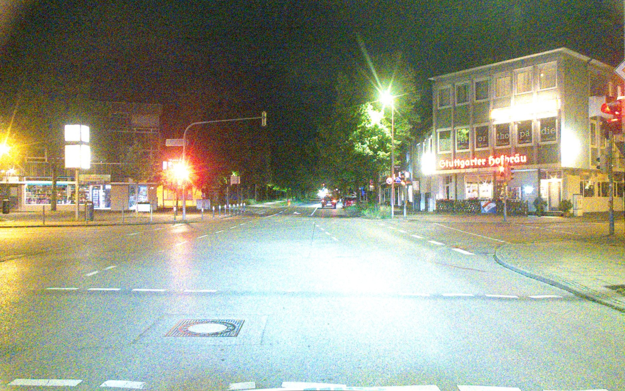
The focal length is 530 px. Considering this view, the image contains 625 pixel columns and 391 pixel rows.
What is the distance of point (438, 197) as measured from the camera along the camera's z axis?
46867 mm

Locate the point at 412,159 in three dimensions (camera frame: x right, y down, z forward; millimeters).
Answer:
(9346, -3072, 51908)

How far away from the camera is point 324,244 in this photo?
16.9 meters

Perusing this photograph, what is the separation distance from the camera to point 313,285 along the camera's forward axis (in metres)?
8.92

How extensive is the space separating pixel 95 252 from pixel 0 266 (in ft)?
9.72

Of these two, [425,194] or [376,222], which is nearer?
[376,222]

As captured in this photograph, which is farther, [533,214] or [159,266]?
[533,214]

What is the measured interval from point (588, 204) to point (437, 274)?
3162 cm

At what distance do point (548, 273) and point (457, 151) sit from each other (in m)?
30.3

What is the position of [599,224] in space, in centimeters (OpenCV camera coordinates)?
(1432, 156, 2674)

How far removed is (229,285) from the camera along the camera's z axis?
893 cm

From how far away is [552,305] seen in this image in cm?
768

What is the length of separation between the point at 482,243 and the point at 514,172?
905 inches

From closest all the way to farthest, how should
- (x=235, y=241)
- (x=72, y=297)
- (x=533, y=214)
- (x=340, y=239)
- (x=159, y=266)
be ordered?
(x=72, y=297) < (x=159, y=266) < (x=235, y=241) < (x=340, y=239) < (x=533, y=214)

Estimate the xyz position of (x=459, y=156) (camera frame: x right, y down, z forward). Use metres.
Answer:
(10.61, -2.54, 39.26)

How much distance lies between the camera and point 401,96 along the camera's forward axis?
39267 mm

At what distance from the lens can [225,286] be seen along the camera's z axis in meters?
8.79

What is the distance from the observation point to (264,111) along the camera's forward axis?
3343cm

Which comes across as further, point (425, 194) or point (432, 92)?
point (425, 194)

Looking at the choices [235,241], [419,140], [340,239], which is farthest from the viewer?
[419,140]

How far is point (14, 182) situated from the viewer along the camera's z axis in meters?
48.3

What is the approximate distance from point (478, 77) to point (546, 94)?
524 centimetres

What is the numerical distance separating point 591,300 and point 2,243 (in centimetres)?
1741
